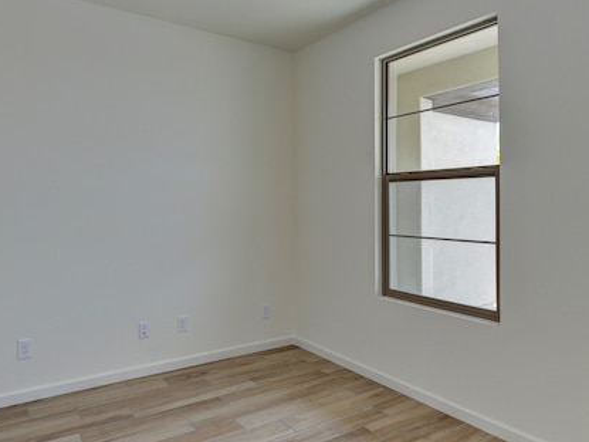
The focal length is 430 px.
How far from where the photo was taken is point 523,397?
2.46m

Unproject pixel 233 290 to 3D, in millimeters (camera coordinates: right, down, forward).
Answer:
(-535, 588, 3623)

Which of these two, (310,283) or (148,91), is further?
(310,283)

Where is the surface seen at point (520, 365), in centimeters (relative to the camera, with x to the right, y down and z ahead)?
(117, 76, 247)

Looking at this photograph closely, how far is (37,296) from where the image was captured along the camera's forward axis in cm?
264

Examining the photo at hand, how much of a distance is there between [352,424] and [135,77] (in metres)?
2.73

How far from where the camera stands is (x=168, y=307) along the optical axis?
3225 mm

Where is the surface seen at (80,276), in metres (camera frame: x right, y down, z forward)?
(-1.48, 0.38, 2.80)

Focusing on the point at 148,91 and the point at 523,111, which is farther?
the point at 148,91

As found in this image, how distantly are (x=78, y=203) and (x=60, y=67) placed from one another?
0.93m

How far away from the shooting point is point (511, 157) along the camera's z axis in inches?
97.3

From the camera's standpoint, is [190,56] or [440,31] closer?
[440,31]

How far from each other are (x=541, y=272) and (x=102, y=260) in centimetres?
266

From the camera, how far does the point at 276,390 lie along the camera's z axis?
3021 millimetres

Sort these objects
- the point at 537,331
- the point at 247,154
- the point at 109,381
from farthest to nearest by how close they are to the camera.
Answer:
1. the point at 247,154
2. the point at 109,381
3. the point at 537,331

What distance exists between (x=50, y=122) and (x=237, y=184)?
5.05ft

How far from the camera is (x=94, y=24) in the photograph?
278 centimetres

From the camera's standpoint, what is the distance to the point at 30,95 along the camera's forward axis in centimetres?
255

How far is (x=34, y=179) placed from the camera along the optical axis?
258 cm

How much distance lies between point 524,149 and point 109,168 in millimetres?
2573

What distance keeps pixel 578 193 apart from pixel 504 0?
112cm

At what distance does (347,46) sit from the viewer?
3.42m

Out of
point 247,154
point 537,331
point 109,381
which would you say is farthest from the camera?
point 247,154
